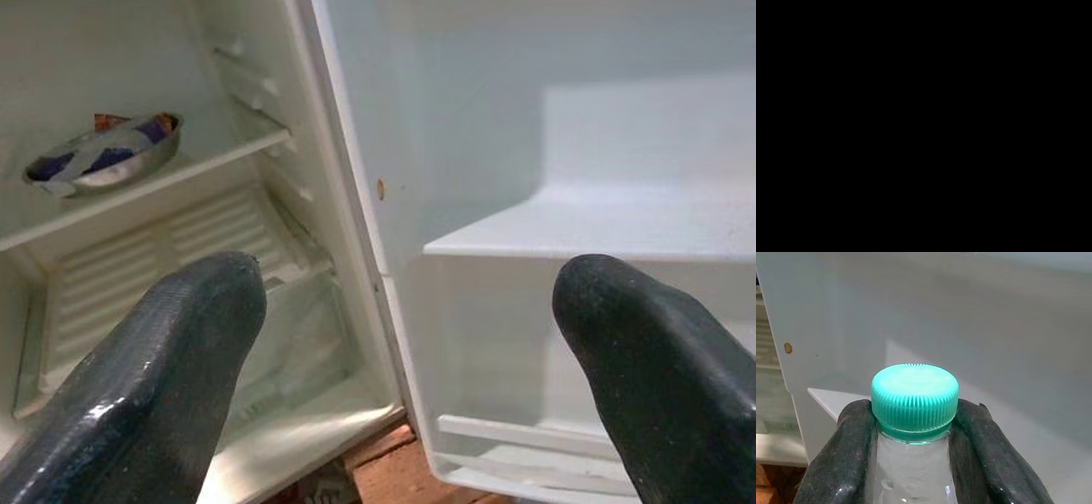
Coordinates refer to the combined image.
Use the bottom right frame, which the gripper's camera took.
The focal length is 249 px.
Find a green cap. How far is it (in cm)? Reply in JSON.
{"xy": [913, 400], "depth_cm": 7.2}
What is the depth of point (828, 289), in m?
0.29
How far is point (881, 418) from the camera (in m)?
0.08
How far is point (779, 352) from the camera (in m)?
0.32
